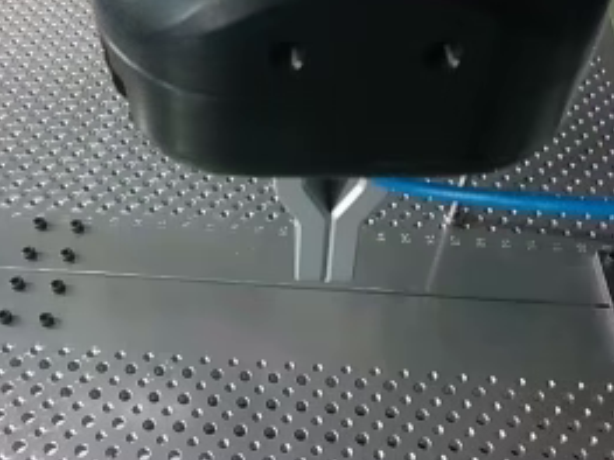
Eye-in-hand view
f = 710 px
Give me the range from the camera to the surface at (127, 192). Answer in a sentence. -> The range from the camera to the surface at (127, 192) is 596 mm.
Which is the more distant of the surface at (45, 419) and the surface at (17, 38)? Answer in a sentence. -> Of the two, the surface at (45, 419) and the surface at (17, 38), the farther is the surface at (17, 38).
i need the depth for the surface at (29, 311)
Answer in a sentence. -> The camera is separated from the surface at (29, 311) by 513 mm.
